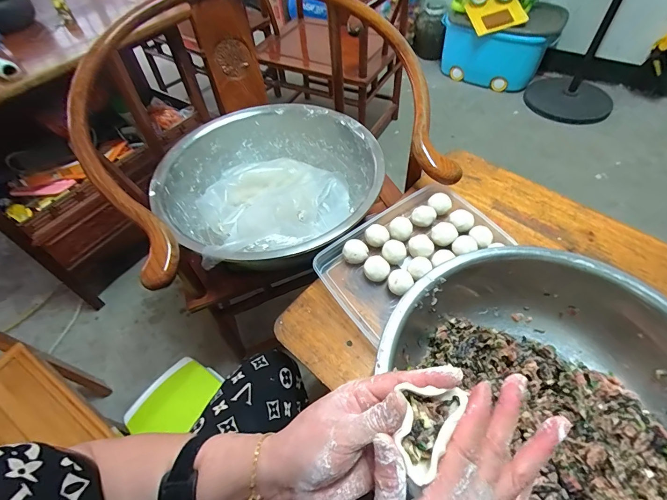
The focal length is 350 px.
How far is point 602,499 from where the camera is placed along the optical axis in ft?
1.113

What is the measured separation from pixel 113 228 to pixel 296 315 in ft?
2.617

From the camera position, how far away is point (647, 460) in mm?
403

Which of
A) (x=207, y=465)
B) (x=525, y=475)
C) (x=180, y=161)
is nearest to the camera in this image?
(x=525, y=475)

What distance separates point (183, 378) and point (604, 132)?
75.93 inches

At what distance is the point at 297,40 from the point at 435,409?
159.5cm

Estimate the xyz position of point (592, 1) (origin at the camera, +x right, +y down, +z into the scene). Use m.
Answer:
(1.276, -1.223, 1.735)

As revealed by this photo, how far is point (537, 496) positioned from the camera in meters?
0.349

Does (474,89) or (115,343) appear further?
(474,89)

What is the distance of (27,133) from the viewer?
3.643ft

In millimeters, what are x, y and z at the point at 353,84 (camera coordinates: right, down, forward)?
(71, -592, 1260)

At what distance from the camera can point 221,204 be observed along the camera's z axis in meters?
0.737

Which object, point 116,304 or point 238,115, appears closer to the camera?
point 238,115

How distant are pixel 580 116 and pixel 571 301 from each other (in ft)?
5.085

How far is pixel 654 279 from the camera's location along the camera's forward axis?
1.889 feet

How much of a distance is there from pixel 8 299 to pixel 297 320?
1.238 metres

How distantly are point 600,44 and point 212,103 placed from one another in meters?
1.907

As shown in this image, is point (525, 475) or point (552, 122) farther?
point (552, 122)

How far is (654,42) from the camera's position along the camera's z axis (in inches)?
60.75

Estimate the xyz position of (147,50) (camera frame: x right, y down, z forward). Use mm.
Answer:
(-881, -946, 1672)

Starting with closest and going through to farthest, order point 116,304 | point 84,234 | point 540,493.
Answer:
point 540,493, point 84,234, point 116,304

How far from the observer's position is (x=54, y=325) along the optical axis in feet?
3.799

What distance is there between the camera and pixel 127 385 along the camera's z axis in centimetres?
103.7
